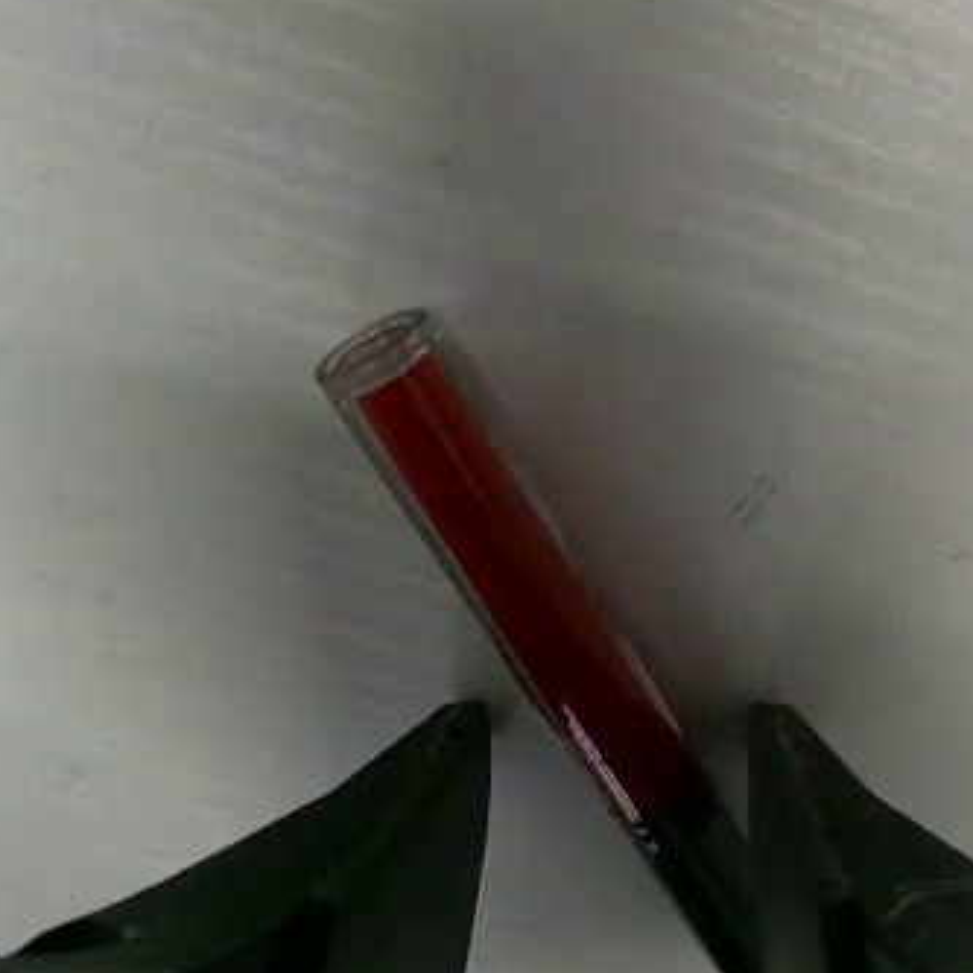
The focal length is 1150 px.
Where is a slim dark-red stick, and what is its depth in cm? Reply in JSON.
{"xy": [509, 574], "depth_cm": 12.7}
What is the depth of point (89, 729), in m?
0.147
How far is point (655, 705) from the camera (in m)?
0.142
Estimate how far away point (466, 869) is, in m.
0.128
